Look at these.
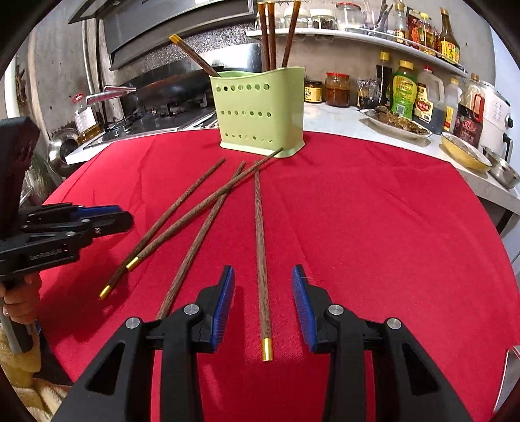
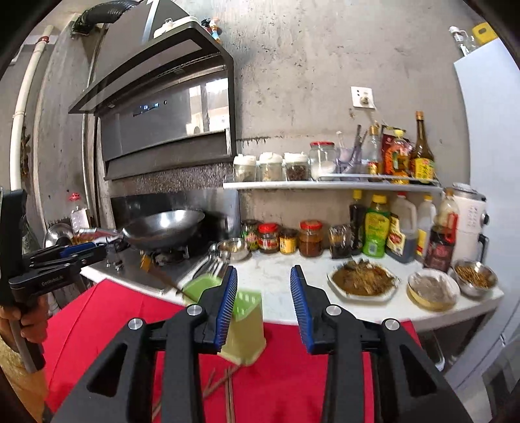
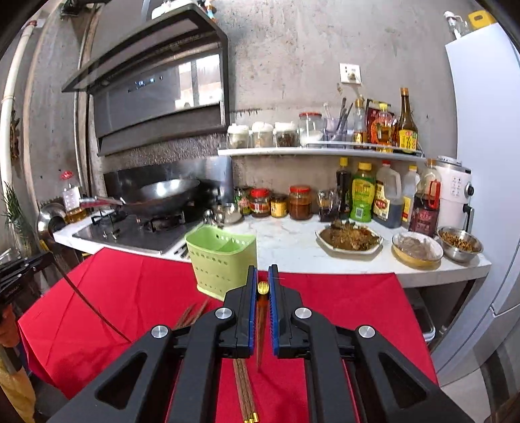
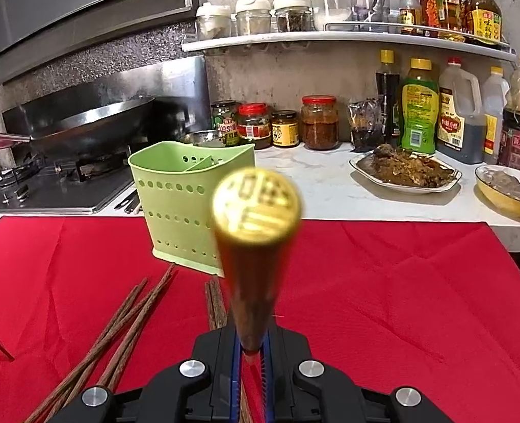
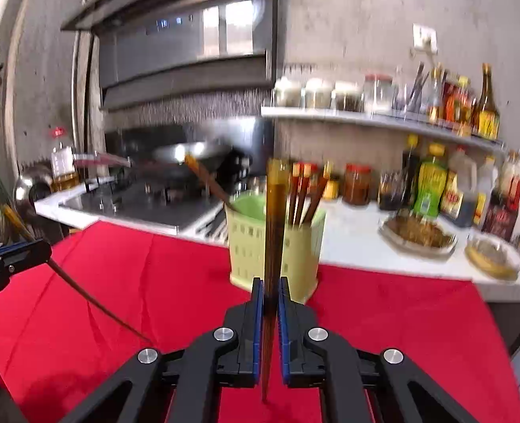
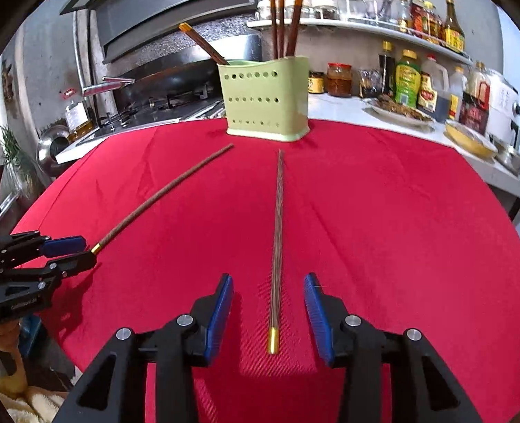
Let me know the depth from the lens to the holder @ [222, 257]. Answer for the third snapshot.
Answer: Approximately 14.4 inches.
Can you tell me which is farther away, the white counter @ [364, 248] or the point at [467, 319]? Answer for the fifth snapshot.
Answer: The white counter @ [364, 248] is the more distant one.
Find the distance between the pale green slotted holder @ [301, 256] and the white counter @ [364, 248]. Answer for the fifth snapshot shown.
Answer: My estimate is 10.4 inches.
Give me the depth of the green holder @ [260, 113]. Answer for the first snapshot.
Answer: That's 10.2 inches.
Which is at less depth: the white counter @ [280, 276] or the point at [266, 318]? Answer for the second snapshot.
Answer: The nearer one is the point at [266, 318].
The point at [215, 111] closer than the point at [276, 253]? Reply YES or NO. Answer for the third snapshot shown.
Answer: NO.
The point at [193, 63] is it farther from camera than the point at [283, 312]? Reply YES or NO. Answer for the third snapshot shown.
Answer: YES.
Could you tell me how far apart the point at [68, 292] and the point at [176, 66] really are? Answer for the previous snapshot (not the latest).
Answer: Somewhere around 33.6 inches.
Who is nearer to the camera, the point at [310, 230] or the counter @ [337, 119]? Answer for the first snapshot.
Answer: The point at [310, 230] sits closer.
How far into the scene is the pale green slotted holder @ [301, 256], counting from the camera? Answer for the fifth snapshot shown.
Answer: Close to 12.8 inches.
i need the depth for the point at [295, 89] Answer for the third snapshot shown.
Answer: About 28.9 inches from the camera.
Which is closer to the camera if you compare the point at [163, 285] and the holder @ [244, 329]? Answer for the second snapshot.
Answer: I'd say the holder @ [244, 329].
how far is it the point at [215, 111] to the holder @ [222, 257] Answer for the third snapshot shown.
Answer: About 27.0 inches, straight-line.
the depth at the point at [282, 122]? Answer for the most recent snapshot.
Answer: Its depth is about 12.1 inches.
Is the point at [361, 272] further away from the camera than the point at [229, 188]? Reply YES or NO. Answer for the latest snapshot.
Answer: NO.
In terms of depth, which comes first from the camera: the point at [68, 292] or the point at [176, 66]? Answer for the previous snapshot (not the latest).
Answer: It looks like the point at [68, 292] is nearer.
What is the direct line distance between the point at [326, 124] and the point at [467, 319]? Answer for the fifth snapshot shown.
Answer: Just about 27.6 inches.
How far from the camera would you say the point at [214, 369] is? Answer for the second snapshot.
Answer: The point at [214, 369] sits about 11.8 inches away.
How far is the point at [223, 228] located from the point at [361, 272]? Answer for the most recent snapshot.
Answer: Roughly 4.8 inches.
